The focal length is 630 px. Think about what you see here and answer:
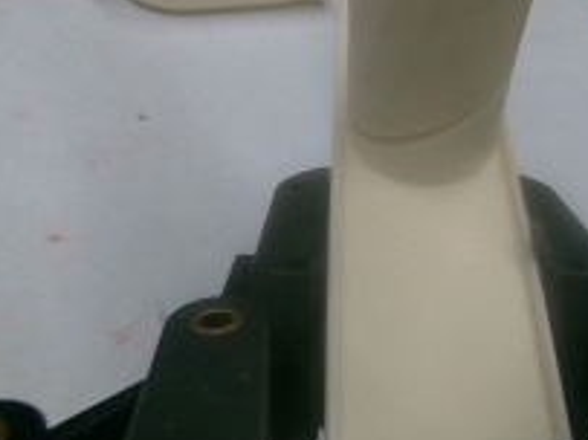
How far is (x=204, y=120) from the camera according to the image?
258 millimetres

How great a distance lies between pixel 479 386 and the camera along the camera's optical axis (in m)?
0.073

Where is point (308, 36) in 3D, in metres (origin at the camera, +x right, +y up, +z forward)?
(0.008, 0.088, 0.298)

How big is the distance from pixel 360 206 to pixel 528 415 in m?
0.036

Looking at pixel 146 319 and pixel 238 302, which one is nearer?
pixel 238 302

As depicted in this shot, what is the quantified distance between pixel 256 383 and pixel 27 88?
0.229 meters

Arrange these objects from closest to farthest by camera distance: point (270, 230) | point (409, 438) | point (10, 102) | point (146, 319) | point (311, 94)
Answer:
point (409, 438) → point (270, 230) → point (146, 319) → point (10, 102) → point (311, 94)

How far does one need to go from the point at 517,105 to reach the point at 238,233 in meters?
0.150

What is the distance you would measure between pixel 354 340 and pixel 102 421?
30 millimetres

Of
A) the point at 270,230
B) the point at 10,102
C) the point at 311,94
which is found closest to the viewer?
the point at 270,230

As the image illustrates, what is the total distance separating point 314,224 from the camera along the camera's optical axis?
9.1 centimetres

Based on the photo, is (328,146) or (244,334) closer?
(244,334)

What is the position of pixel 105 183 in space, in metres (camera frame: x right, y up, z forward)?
(-0.066, 0.013, 0.233)

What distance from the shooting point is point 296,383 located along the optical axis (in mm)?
80

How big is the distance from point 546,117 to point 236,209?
6.08 inches

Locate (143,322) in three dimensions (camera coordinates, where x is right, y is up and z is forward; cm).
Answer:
(-4.6, -3.2, 20.2)

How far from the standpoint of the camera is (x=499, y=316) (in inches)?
3.07

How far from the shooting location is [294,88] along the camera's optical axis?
27.5 cm

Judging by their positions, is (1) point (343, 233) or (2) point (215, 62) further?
(2) point (215, 62)

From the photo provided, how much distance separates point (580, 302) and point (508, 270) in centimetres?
1.0

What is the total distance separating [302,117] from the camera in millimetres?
265

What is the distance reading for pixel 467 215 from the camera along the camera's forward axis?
88mm

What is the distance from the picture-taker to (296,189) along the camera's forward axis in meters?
0.101
